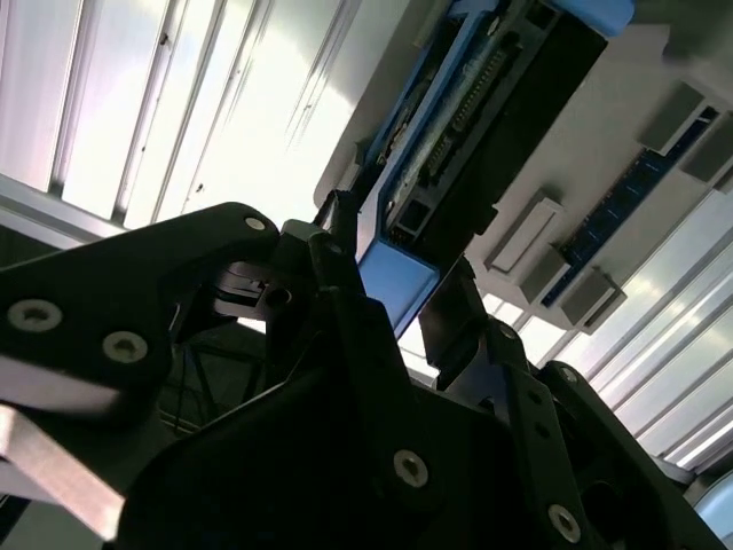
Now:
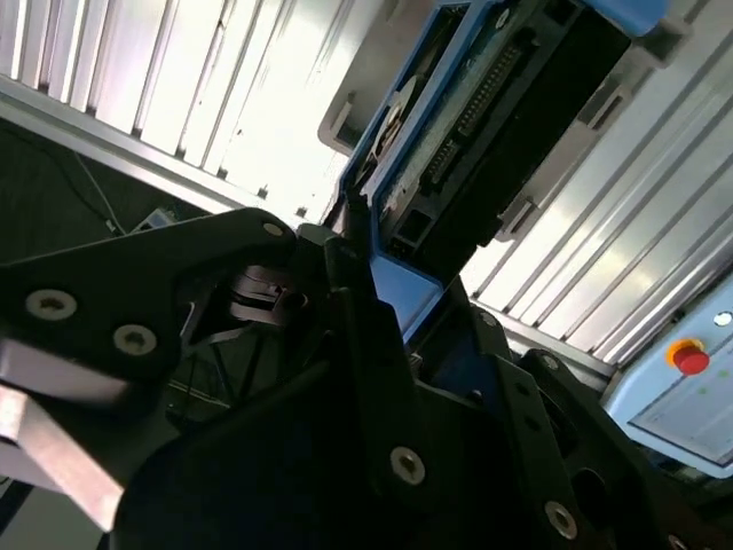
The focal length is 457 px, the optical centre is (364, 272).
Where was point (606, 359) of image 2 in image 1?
[680, 463]
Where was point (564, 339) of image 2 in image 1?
hidden
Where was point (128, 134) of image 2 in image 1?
[44, 192]
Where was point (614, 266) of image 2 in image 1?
[705, 357]
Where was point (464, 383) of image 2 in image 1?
on the gripper
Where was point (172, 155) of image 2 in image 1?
[107, 219]
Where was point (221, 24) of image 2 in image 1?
[167, 39]
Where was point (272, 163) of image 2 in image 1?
hidden
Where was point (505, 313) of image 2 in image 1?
hidden
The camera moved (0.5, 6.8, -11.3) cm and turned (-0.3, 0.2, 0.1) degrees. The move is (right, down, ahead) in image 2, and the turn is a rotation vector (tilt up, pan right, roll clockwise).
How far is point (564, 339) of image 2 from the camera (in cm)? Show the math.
Same point in image 1: hidden, so can't triangulate
Depth: about 49.9 cm
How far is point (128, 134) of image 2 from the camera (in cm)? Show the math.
Same point in image 1: (44, 192)
Lens distortion: small
Corrected for the turn = (44, 192) rotated by (0.3, -0.2, -0.1) degrees = (41, 190)
Shift in x = 41 - 128 = -87 px
Pixels from centre = 41 - 364 = -323 px
Depth = (focal length * move right - pixels from centre * move ahead) / shift = (457 * 0.5 - (-323) * (-11.3)) / (-87) = (228.5 - 3649.9) / (-87) = -3421.4 / (-87) = 39.3 cm
